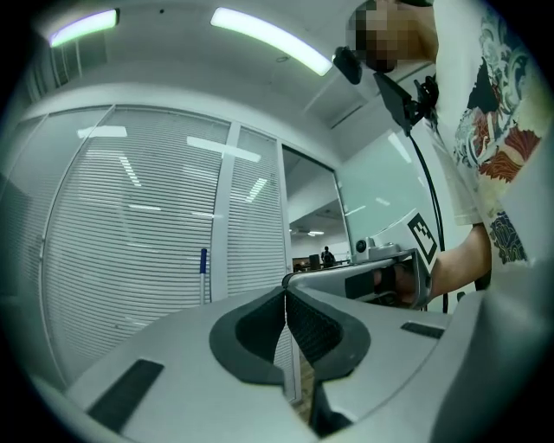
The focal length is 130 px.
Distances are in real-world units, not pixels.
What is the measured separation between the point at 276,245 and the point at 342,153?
7.256 feet

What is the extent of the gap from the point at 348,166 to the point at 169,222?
197.0 cm

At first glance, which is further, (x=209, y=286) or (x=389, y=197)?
(x=389, y=197)

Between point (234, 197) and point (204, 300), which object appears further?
point (234, 197)

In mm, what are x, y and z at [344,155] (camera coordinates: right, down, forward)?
(1183, -1204, 2100)

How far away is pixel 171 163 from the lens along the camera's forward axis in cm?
67.1

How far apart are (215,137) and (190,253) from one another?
91.5 cm

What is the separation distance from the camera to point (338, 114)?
82.39 inches

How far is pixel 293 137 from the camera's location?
1429 millimetres

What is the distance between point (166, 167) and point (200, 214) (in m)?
0.40

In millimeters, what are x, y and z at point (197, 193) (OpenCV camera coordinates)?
(-502, -170, 719)

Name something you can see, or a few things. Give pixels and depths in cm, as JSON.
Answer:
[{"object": "handle", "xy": [203, 263], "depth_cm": 60.4}]

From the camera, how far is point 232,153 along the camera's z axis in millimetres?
929

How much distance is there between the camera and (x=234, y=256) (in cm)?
72.2

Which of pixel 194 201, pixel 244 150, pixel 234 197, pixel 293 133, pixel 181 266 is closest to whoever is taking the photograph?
pixel 181 266

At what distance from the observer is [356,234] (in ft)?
4.61

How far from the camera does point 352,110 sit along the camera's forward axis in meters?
1.88

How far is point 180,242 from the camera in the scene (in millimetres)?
596
